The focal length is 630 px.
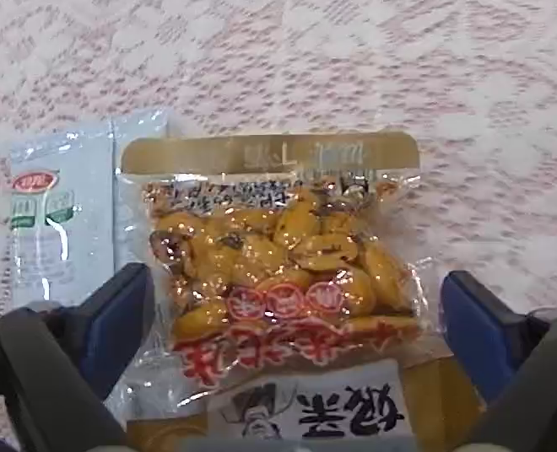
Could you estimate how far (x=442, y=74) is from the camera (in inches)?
9.01

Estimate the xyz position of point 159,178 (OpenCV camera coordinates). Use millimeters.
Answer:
(-36, -14, 186)

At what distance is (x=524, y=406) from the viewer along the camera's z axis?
7.0 centimetres

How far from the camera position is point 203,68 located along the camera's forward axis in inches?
9.77

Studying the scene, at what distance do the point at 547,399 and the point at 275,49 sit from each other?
0.20m

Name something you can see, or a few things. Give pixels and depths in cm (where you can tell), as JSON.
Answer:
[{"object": "lace-covered desk", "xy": [394, 34]}, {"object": "nut packet", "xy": [289, 271], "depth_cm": 13.7}]

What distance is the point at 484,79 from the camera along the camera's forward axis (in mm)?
224

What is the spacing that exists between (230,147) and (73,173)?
0.228ft

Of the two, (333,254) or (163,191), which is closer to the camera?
(333,254)

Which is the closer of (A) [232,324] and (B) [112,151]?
(A) [232,324]

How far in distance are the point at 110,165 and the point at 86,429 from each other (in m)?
0.16

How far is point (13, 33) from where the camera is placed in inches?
11.12

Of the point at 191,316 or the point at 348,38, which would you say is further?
the point at 348,38

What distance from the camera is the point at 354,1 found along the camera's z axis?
0.852 ft

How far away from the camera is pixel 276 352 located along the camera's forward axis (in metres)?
0.13

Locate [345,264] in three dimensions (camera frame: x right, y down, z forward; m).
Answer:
(0.014, 0.008, 0.137)

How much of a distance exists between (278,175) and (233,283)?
0.152 feet

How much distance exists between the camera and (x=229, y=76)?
0.24 metres
